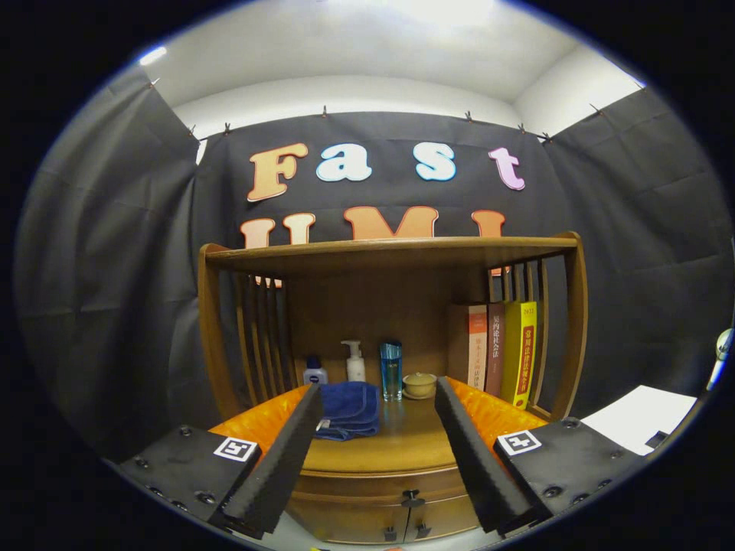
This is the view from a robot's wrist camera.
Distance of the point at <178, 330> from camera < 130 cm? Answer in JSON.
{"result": true}
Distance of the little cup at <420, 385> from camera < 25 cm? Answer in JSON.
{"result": false}
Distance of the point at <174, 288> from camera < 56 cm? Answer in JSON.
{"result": false}
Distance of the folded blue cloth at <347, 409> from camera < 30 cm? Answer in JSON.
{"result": false}
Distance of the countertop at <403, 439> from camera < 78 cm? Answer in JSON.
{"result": true}
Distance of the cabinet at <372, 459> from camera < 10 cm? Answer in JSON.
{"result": false}
